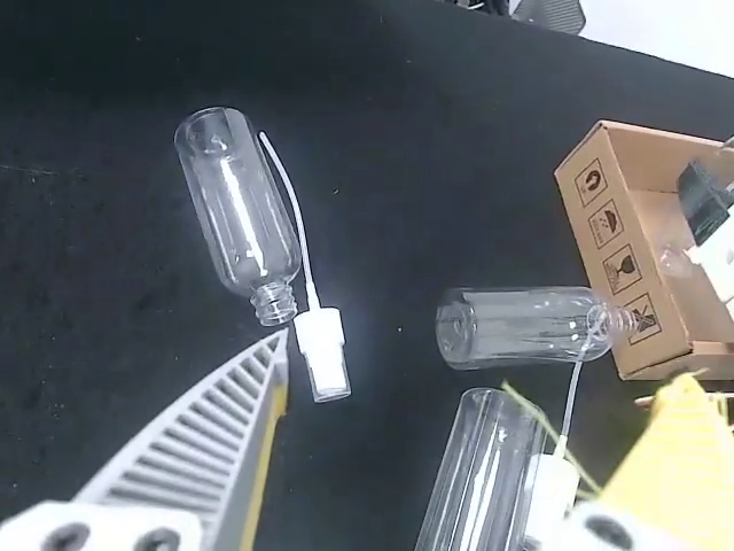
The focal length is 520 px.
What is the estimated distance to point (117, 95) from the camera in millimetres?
374

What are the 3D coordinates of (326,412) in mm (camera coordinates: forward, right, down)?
(272, -22, 70)

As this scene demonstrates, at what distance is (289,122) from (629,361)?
0.285 meters

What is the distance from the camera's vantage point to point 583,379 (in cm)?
30.5

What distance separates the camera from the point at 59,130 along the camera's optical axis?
0.350 metres

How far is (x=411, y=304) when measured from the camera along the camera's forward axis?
0.315m

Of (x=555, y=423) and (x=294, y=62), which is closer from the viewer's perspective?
(x=555, y=423)

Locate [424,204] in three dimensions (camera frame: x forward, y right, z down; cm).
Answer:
(36.9, 4.1, -5.3)

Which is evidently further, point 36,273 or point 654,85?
point 654,85

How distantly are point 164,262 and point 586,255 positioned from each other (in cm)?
27.8

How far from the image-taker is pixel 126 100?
373 mm

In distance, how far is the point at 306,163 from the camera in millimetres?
374

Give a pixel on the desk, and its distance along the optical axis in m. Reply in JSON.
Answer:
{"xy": [116, 69], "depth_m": 0.388}

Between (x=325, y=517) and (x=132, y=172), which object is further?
(x=132, y=172)

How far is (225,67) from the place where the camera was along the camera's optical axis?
408 mm

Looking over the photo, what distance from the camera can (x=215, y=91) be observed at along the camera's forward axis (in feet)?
1.286

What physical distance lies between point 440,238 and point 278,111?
161 millimetres

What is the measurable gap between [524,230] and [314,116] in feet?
0.593
